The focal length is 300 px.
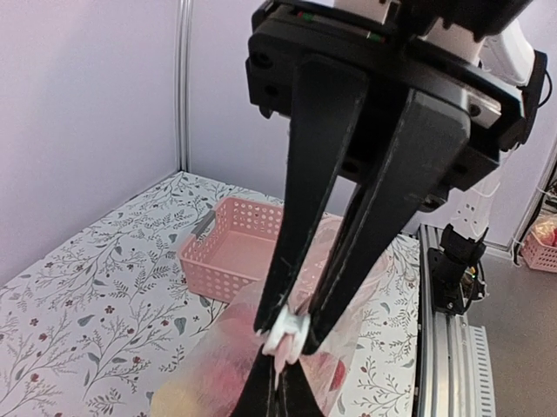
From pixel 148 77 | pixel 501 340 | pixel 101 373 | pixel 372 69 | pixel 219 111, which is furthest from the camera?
pixel 219 111

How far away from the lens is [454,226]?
1.467ft

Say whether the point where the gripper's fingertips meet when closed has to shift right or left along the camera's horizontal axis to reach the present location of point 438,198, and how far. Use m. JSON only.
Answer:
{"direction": "right", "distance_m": 0.065}

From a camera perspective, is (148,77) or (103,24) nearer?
(103,24)

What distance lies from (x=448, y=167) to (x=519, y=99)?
45mm

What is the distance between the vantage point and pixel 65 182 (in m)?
0.524

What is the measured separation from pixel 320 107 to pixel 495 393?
521 mm

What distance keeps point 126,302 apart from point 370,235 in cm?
47.5

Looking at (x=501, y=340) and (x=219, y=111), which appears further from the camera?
(x=219, y=111)

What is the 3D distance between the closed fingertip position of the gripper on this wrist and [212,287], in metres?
0.375

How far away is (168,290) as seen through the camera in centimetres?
46.9

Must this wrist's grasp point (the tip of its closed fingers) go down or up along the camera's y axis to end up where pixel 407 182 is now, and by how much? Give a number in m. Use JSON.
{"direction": "up", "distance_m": 0.057}

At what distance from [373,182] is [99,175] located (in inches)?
27.60

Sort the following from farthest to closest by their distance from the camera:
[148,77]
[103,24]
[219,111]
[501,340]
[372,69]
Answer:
[219,111] > [148,77] > [103,24] > [501,340] > [372,69]

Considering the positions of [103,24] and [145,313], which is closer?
[145,313]

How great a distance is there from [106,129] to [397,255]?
71.9 cm

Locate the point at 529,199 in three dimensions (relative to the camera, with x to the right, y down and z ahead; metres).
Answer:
(0.664, -0.014, 0.580)

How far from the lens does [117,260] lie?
51.3 centimetres

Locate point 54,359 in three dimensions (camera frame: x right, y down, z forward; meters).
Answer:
(-0.322, 0.225, 0.308)

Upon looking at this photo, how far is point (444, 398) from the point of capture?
0.318 metres

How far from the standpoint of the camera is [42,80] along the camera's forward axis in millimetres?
398

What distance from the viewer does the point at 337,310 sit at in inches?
2.97

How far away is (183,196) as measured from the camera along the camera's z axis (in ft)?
2.445

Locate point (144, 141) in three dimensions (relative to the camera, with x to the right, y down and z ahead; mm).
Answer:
(-353, -171, 731)

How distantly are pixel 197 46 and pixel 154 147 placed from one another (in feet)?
1.023

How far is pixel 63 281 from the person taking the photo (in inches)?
17.31

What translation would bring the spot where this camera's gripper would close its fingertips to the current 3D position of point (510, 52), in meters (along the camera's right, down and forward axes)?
(0.225, -0.198, 0.103)
